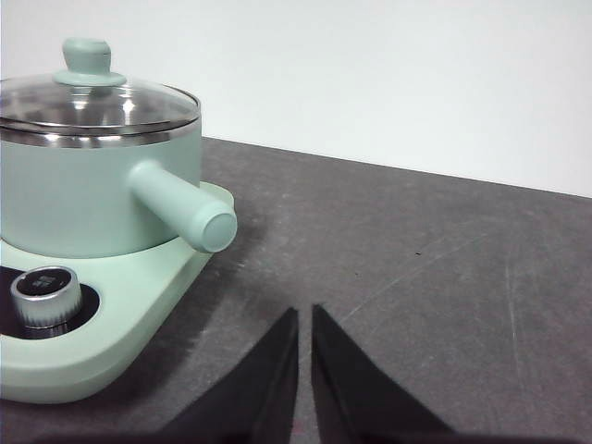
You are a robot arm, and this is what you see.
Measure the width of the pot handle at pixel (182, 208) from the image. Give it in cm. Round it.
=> 3
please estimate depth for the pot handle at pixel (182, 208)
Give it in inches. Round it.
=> 9
